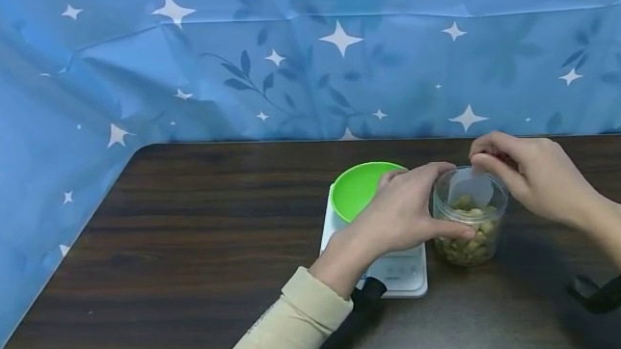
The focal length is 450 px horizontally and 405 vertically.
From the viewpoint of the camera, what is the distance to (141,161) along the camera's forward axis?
0.838 metres

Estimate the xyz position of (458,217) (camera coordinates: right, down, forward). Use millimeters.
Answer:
(177, 57, 537)

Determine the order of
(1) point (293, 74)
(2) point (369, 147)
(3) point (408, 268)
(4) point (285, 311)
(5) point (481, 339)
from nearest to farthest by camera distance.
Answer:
(4) point (285, 311) < (5) point (481, 339) < (3) point (408, 268) < (1) point (293, 74) < (2) point (369, 147)

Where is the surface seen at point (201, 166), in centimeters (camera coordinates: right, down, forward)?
(-18.3, -1.7, 79.8)

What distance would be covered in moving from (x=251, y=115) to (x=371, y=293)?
421mm

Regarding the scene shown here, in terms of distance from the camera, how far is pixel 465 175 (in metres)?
0.510

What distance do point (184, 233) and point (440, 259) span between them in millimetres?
357

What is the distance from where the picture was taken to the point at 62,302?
2.105 ft

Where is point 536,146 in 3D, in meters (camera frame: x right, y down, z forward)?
(0.223, -0.030, 0.427)

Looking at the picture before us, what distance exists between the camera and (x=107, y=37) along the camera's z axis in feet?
2.055

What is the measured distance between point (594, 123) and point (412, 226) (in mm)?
440

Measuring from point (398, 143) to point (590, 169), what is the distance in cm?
30.3

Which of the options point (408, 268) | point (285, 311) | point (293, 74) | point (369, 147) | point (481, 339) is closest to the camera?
point (285, 311)

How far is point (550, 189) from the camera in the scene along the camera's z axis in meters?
0.409

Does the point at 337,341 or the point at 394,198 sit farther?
the point at 337,341

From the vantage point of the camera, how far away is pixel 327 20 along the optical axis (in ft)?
1.965

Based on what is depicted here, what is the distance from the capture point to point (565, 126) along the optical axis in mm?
686

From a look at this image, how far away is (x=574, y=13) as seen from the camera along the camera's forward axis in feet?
1.714

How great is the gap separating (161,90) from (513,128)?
0.558 m

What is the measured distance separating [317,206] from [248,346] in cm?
27.9

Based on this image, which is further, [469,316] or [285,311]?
[469,316]

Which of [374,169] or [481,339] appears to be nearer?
[481,339]

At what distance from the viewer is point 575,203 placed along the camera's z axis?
400mm
